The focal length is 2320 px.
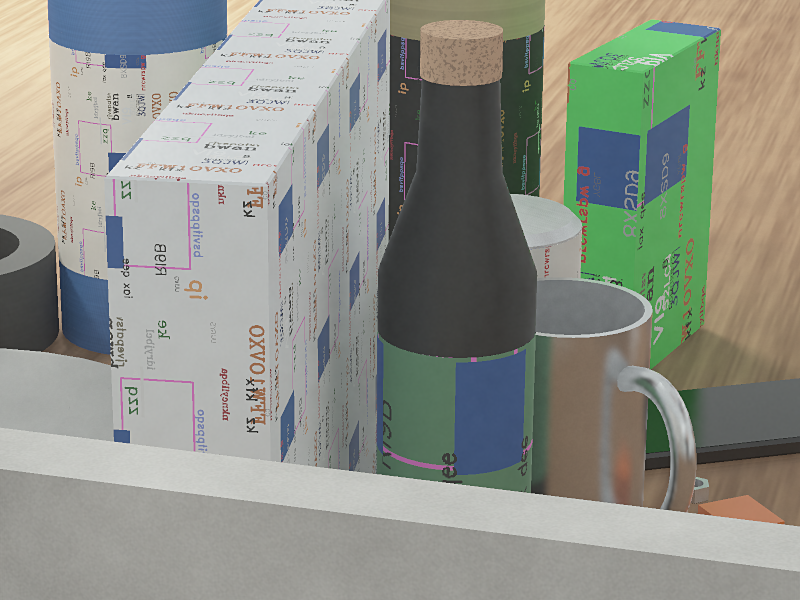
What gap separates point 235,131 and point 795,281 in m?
0.568

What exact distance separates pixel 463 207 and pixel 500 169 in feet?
0.072

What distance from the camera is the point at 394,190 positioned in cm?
117.7

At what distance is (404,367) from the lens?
86.1cm

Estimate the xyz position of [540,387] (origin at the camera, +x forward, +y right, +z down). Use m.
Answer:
(0.906, 0.055, 0.034)

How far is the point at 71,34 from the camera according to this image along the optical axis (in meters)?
1.116

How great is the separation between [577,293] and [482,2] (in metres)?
0.225

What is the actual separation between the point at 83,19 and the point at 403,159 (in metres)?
0.176

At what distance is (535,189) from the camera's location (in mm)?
1192

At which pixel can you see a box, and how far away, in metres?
[646,168], 1.097 metres

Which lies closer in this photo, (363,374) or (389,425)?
(389,425)

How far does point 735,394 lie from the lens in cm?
110.1

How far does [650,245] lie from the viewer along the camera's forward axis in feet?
3.673

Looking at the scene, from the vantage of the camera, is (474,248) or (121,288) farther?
(474,248)

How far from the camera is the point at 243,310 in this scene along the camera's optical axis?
2.440ft

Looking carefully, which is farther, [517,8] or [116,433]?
[517,8]

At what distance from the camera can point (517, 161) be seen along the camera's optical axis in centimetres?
117.0

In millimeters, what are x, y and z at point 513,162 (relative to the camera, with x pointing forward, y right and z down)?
(1168, 57, -69)
